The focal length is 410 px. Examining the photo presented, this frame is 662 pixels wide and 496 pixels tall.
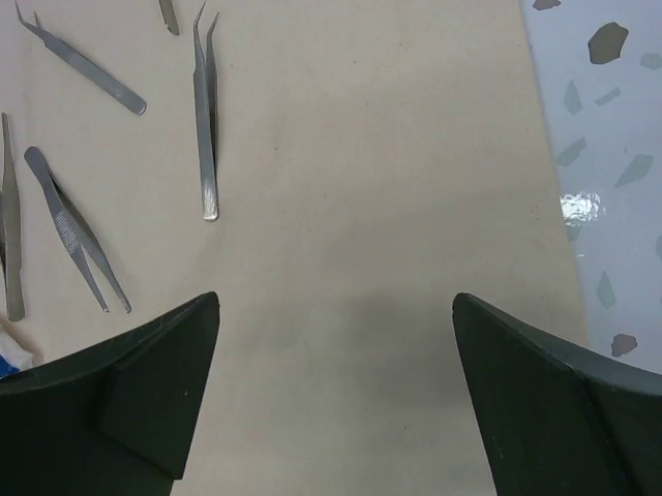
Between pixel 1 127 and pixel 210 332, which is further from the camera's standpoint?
pixel 1 127

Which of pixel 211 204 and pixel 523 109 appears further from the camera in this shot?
pixel 211 204

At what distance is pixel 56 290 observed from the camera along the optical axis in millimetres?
257

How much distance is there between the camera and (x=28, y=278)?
26.4 cm

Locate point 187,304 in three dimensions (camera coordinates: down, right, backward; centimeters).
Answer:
(1.6, -4.9, -13.1)

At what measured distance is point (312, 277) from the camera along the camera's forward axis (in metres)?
0.21

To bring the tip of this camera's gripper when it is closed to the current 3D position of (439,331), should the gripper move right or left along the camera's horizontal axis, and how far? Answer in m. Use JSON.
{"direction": "right", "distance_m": 0.048}

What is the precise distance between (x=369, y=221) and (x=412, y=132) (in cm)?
4.8

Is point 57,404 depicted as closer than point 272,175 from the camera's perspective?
Yes

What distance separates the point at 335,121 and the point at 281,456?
0.17 meters

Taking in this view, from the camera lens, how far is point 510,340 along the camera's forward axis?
0.10 m

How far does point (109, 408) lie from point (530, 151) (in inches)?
7.18

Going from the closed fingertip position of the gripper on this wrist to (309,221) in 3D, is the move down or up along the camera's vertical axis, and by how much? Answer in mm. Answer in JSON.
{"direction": "up", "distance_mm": 35}

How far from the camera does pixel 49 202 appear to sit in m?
0.26

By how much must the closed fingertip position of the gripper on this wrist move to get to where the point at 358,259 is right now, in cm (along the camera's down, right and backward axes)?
(-1.5, 1.1, -5.2)

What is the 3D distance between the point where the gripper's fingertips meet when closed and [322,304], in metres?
0.06

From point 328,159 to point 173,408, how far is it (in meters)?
0.14

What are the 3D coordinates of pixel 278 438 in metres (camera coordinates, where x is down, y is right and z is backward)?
(0.095, -0.031, -0.208)

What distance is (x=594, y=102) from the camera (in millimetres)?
178

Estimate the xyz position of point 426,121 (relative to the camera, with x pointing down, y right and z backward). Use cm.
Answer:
(-6.4, 4.2, -19.5)

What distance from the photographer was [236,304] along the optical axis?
0.22 meters

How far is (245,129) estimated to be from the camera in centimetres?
22.4

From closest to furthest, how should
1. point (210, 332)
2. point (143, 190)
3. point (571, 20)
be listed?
1. point (210, 332)
2. point (571, 20)
3. point (143, 190)

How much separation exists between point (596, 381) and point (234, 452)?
195 millimetres

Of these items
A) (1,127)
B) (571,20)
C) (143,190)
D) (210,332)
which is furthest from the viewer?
(1,127)

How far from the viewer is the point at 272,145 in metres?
0.22

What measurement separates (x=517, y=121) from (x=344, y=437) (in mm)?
170
